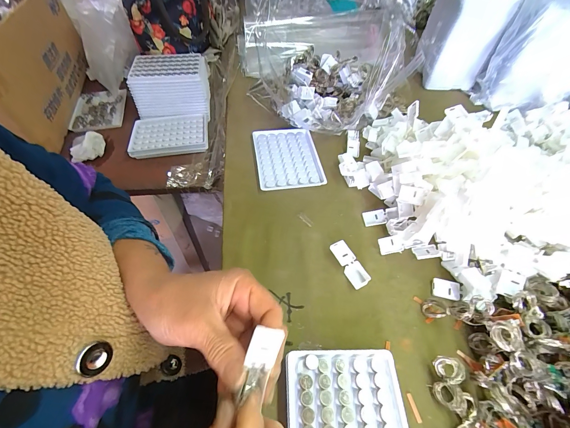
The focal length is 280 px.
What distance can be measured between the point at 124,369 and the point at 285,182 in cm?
27.3

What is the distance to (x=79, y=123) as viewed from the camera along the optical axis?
1.696 ft

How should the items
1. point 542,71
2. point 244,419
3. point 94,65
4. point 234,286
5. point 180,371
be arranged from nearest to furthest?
point 244,419, point 234,286, point 180,371, point 542,71, point 94,65

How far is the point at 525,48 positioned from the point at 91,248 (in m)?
0.642

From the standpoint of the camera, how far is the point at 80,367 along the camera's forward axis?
7.67 inches

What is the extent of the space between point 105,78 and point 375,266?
0.613 m

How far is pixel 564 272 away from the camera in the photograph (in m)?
0.275

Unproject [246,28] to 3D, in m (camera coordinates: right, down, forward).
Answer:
(-0.082, -0.397, 0.593)

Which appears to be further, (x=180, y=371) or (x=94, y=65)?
(x=94, y=65)

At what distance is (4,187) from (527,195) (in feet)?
1.506

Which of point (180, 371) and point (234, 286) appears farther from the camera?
point (180, 371)

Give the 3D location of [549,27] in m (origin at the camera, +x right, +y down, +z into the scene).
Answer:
(0.395, -0.278, 0.412)

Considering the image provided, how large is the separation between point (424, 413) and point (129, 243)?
1.023 ft

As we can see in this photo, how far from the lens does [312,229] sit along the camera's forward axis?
13.80 inches

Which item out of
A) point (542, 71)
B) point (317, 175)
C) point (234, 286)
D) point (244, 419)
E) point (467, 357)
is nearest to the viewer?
point (244, 419)

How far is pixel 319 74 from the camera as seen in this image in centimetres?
46.9

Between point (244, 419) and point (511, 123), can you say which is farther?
point (511, 123)

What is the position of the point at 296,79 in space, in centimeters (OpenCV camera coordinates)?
(1.8, -22.2, 45.7)

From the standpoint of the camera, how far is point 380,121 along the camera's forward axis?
46.5 cm

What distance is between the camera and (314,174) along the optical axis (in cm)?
40.1

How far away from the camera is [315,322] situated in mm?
283

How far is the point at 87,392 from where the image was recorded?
20.8 cm

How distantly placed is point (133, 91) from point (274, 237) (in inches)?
15.19
